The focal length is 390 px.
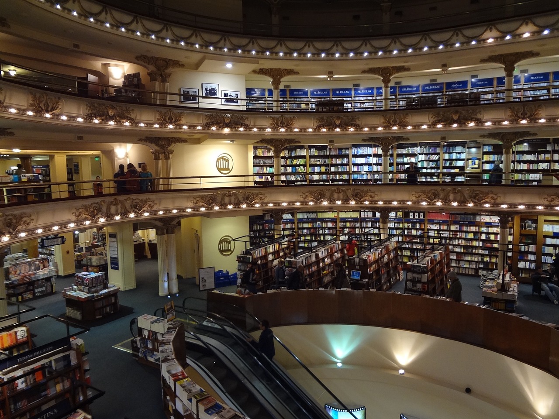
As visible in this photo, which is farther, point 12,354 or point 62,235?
point 62,235

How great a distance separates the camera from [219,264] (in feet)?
51.4

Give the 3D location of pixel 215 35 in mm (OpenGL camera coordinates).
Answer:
(-2224, 6092, -13742)

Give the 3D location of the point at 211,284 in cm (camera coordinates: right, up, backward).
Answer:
(-237, -261, -1370)

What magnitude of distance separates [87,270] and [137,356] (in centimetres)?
560

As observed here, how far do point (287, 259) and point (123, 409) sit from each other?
6.28 m

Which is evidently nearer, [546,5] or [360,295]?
[360,295]

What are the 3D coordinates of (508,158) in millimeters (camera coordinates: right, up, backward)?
(8035, 1788, -13797)

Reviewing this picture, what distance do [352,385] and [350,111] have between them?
30.5ft

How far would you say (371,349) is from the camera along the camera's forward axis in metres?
10.8

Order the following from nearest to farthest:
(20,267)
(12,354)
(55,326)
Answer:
(12,354)
(55,326)
(20,267)

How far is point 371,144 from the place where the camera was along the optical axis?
55.0 ft

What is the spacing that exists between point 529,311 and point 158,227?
11.7m

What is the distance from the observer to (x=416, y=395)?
9859 millimetres

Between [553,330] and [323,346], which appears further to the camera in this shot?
[323,346]

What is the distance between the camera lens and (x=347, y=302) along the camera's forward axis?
431 inches

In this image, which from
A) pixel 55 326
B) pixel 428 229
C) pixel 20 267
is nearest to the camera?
pixel 55 326

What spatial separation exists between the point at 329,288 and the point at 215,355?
6556 mm

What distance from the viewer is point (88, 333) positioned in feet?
34.2

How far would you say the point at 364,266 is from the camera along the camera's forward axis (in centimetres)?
1232

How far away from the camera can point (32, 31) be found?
11445 mm

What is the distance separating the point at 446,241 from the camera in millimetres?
15469

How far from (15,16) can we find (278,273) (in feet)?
33.4
